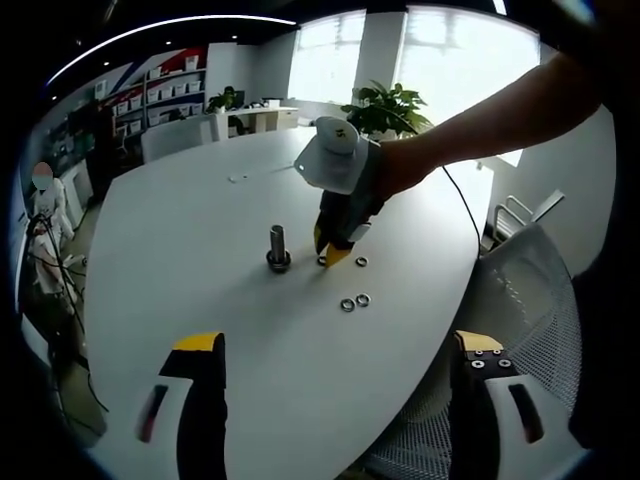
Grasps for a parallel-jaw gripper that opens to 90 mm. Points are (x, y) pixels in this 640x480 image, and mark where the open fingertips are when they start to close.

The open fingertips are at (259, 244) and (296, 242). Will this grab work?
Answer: Yes

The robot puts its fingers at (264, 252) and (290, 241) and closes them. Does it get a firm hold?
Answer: Yes

